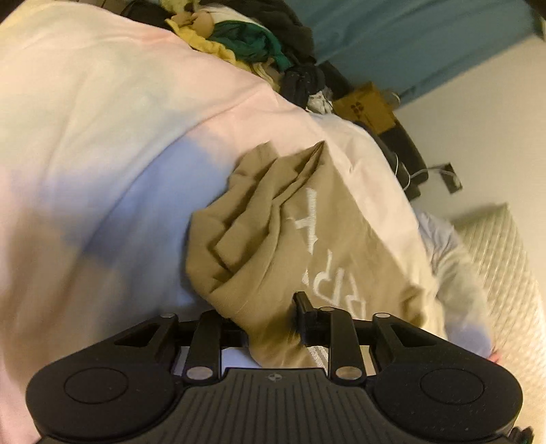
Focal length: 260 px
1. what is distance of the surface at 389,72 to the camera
Close to 49.2 inches.
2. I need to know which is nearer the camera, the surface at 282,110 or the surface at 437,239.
The surface at 282,110 is in front.
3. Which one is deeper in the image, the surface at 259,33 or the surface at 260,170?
That would be the surface at 259,33.
